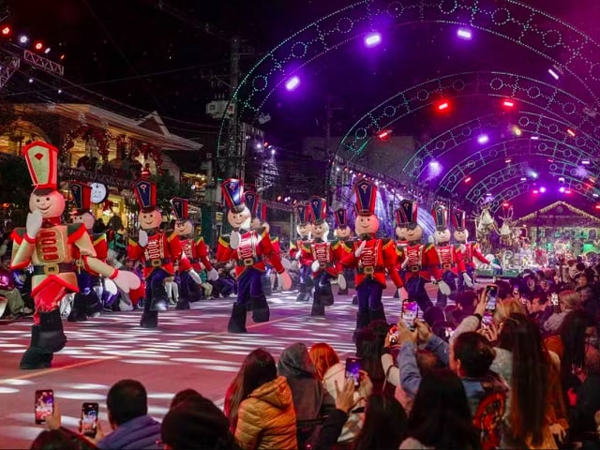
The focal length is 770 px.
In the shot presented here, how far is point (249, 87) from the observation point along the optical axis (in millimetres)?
23139

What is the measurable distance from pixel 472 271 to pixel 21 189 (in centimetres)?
1627

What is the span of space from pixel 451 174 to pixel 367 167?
742 centimetres

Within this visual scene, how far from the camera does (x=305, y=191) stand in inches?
1710

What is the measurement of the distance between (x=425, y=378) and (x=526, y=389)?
38.4 inches

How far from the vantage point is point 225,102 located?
32777mm

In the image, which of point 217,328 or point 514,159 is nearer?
point 217,328

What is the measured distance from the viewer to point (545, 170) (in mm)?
53927

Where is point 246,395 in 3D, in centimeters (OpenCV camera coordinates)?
(-36, 114, 518)

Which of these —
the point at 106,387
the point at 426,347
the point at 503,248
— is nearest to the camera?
the point at 426,347

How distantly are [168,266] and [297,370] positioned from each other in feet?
33.0

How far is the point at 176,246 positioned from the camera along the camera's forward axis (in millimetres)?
15505

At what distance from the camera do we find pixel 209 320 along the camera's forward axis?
56.6 feet

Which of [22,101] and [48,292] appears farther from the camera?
[22,101]

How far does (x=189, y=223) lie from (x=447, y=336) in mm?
12203

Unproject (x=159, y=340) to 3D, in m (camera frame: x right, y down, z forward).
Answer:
(-2.40, 1.98, 13.24)

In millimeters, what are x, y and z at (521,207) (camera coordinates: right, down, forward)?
(20397, -1596, 71212)

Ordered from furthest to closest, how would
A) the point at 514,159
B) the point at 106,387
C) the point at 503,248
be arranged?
the point at 514,159
the point at 503,248
the point at 106,387

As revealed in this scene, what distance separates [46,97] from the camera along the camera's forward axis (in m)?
26.1

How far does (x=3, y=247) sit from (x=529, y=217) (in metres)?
58.1

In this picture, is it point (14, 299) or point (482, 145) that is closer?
point (14, 299)

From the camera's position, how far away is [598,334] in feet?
27.6

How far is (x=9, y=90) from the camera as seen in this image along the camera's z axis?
81.7 ft
